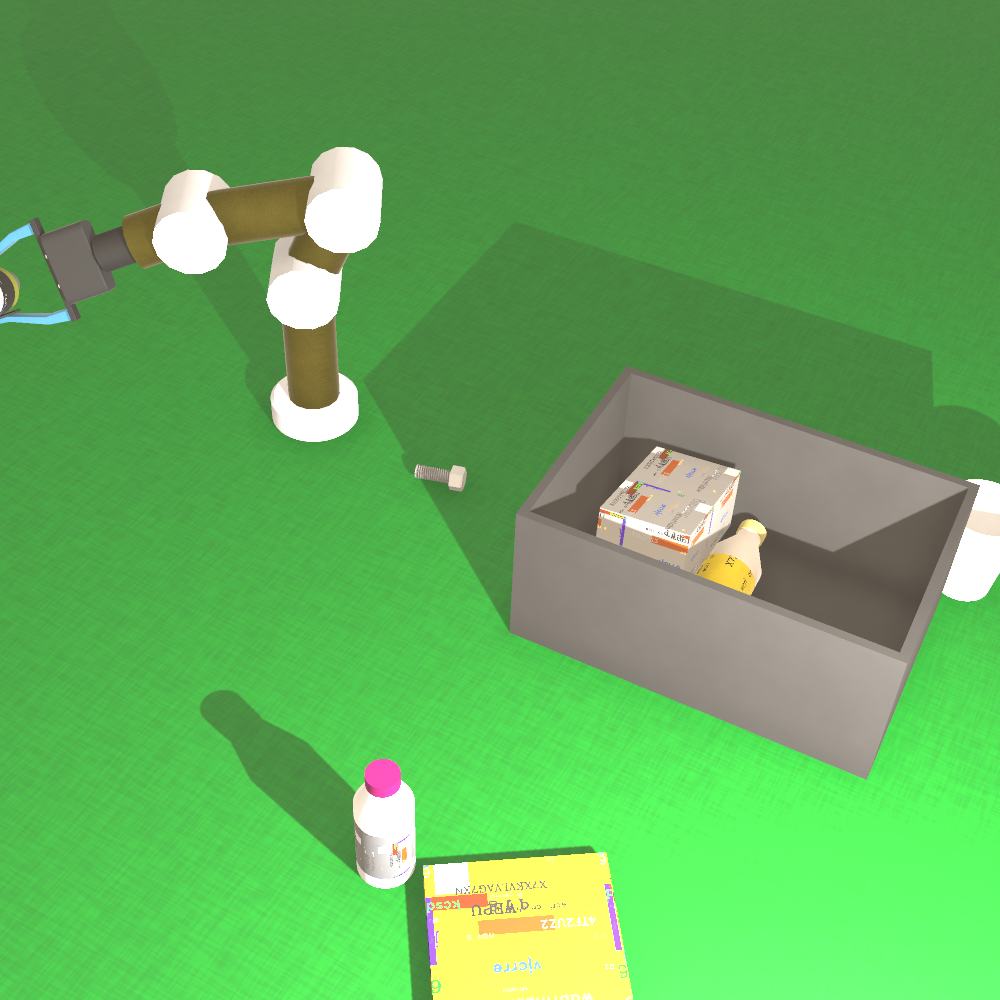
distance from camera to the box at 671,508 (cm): 143
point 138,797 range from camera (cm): 132
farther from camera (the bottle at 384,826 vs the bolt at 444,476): bolt
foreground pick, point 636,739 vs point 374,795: point 374,795
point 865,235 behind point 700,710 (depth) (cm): 63
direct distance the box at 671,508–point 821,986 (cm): 47
